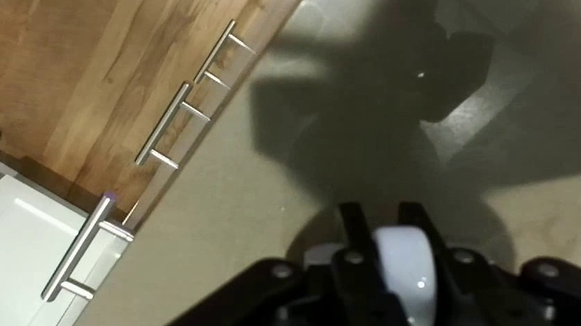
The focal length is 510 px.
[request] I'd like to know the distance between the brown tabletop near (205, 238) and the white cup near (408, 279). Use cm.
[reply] 11.1
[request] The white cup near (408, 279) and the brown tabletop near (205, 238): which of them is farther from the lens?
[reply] brown tabletop
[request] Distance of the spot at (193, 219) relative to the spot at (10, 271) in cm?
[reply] 99.2
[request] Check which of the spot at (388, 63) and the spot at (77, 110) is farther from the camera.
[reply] spot at (77, 110)
